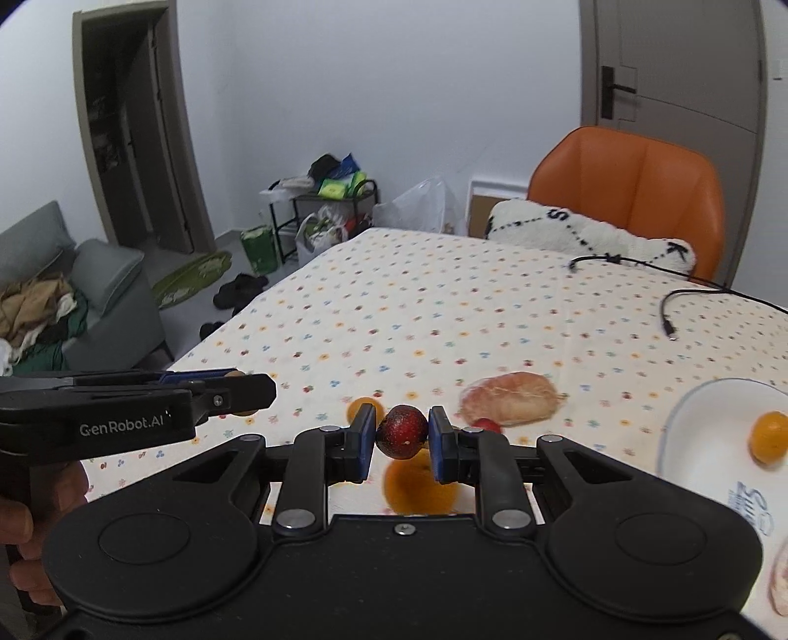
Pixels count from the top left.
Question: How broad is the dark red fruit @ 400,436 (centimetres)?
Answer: 1.6

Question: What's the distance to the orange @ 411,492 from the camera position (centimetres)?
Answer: 18.2

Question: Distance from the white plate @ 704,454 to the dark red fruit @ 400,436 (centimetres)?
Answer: 22.9

